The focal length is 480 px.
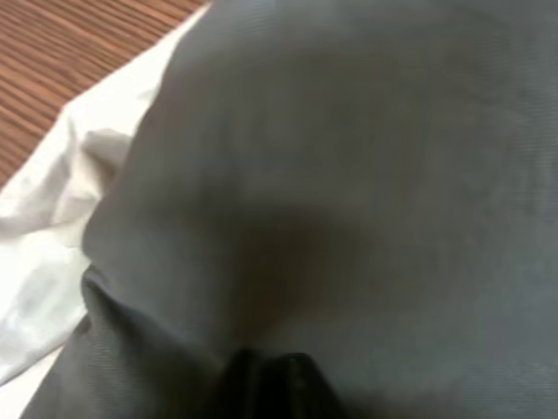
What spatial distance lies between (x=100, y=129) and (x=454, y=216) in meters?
0.11

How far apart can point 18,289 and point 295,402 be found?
8.2 cm

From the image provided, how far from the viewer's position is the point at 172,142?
14.1cm

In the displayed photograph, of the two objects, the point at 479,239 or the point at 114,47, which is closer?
the point at 479,239

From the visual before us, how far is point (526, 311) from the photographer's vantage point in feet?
0.40

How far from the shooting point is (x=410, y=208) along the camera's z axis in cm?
13.2

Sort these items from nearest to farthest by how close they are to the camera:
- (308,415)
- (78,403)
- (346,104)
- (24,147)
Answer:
(308,415) → (78,403) → (346,104) → (24,147)

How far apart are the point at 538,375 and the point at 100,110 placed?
0.14m

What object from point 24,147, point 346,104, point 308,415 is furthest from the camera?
point 24,147

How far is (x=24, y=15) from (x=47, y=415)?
0.463 ft

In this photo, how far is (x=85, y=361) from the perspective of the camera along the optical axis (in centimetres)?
11.8

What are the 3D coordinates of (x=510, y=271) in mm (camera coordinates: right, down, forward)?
(60, 16, 124)

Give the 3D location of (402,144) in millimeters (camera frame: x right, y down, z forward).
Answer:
(35, -19, 136)

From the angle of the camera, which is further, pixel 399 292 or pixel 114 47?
pixel 114 47

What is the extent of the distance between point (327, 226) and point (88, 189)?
0.230ft

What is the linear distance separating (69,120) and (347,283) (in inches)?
3.86

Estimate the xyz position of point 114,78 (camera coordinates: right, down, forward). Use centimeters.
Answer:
(-5.3, -4.2, 15.2)

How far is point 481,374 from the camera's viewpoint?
4.74 inches

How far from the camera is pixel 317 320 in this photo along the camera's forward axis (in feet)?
0.43

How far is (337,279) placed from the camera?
132mm

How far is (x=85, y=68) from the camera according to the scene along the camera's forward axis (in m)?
0.16

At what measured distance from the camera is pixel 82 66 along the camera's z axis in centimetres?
16.3

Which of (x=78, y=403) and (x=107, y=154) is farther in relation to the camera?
(x=107, y=154)
